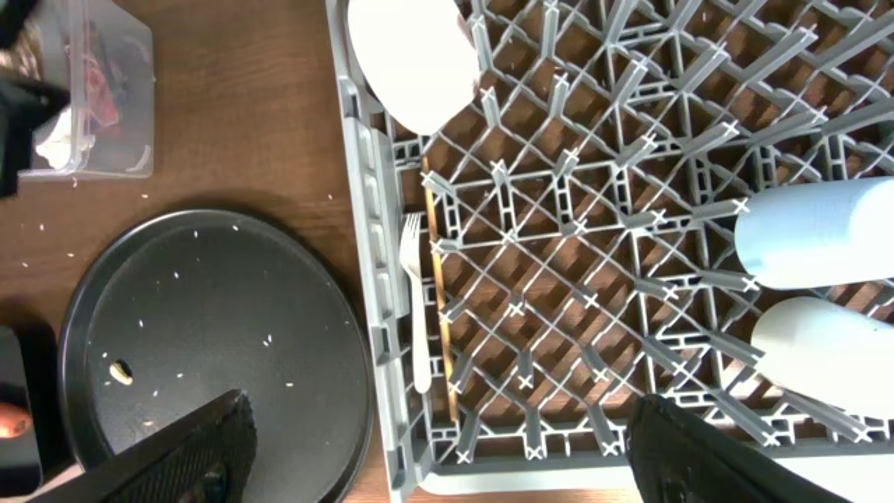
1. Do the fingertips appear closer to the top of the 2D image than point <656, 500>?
yes
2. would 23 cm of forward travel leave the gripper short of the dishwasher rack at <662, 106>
yes
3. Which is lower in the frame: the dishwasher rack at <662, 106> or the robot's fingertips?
the robot's fingertips
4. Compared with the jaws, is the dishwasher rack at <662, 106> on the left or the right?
right
